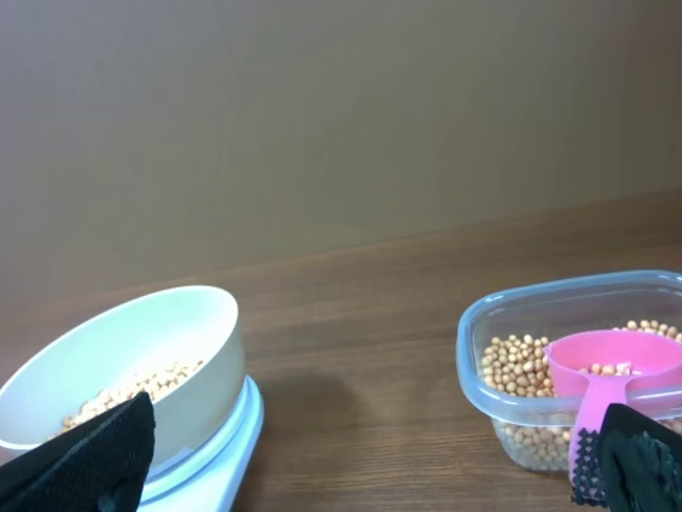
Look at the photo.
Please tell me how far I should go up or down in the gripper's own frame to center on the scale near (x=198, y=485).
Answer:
192 mm down.
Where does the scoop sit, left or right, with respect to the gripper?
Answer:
Right.
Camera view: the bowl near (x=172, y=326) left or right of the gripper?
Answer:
Left.
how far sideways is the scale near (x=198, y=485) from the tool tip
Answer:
119 mm to the left.
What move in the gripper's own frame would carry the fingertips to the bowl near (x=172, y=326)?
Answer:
178 mm to the left, then 149 mm down, then 261 mm forward.
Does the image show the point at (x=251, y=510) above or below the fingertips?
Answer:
Below.
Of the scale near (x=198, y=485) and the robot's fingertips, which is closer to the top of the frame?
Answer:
The robot's fingertips.
